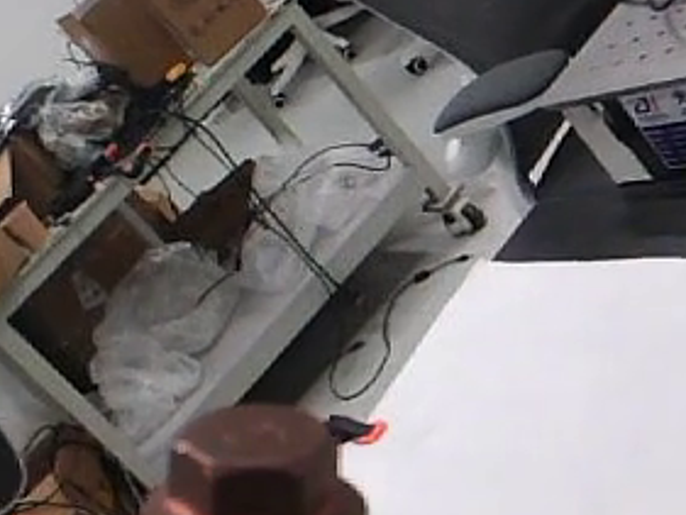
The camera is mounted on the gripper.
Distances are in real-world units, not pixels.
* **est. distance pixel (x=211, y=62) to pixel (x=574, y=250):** 2.045 meters.
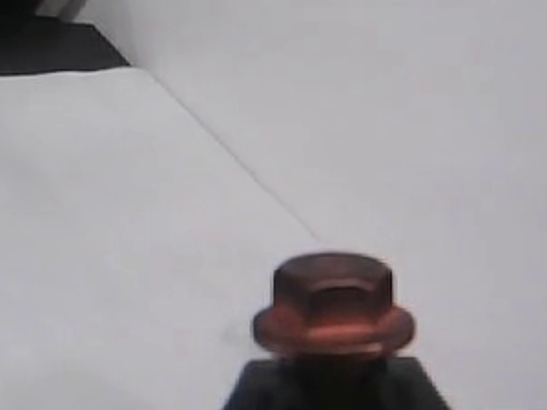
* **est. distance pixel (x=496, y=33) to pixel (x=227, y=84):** 0.247 meters.
